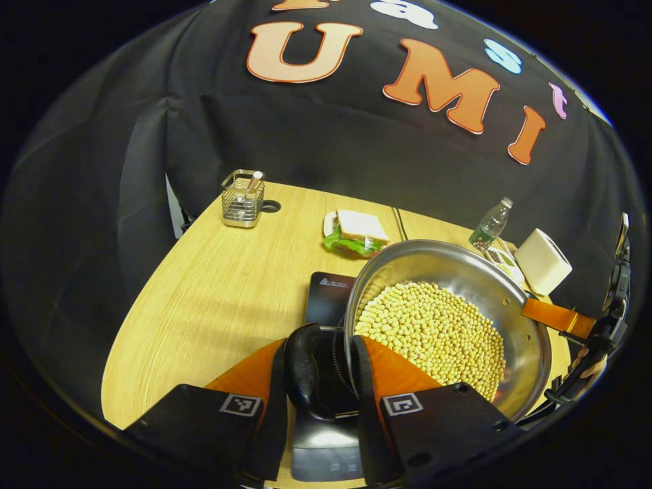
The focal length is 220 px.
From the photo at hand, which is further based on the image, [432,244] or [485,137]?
[485,137]

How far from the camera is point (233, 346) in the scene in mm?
247

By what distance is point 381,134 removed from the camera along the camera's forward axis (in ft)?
1.814

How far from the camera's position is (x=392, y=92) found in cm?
45.4

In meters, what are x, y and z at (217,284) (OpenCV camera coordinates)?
(-0.181, 0.077, 0.326)

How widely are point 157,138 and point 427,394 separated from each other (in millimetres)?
796

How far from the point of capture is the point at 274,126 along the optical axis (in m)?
0.560

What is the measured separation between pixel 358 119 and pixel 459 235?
1.759ft

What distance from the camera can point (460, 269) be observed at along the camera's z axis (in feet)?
0.830

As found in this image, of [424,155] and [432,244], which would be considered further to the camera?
[424,155]

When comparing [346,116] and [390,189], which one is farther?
[390,189]

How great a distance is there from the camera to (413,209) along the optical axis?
0.736 metres

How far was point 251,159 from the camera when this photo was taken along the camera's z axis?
63.8 centimetres

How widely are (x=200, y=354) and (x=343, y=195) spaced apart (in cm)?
64.8

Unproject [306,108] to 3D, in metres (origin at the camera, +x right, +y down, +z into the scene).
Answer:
(-0.053, -0.449, 0.514)

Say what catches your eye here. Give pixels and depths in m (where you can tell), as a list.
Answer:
- wire rack (242, 198)
- sandwich plate (359, 231): 0.451 m
- steel pot (525, 339)
- black induction cooktop (328, 299): 0.294 m

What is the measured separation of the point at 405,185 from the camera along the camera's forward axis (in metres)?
0.674

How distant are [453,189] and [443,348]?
67.4cm
